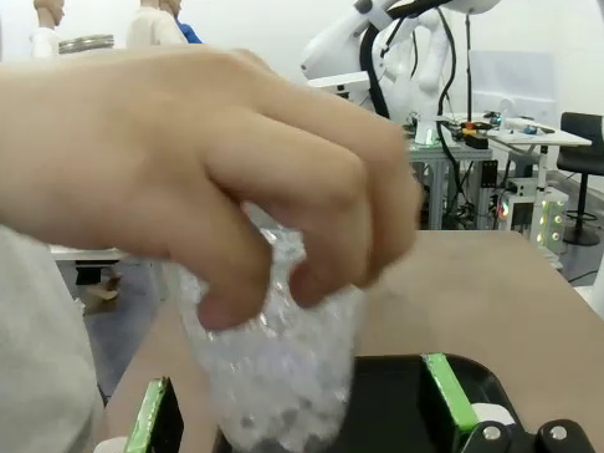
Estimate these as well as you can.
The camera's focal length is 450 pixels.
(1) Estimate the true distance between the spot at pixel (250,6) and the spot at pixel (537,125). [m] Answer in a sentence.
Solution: The distance of the spot at pixel (250,6) from the spot at pixel (537,125) is about 2.37 m.
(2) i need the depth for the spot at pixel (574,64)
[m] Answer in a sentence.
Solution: In camera coordinates, the spot at pixel (574,64) has a depth of 3.31 m.
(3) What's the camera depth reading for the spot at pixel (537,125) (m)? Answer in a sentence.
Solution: The range from the camera to the spot at pixel (537,125) is 2.37 m.
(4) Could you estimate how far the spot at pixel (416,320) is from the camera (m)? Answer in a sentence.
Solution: Relative to the camera, the spot at pixel (416,320) sits at a depth of 0.53 m.
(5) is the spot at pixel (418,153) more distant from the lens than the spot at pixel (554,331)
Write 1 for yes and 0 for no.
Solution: 1
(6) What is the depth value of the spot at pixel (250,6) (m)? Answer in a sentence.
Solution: The spot at pixel (250,6) sits 3.33 m from the camera.
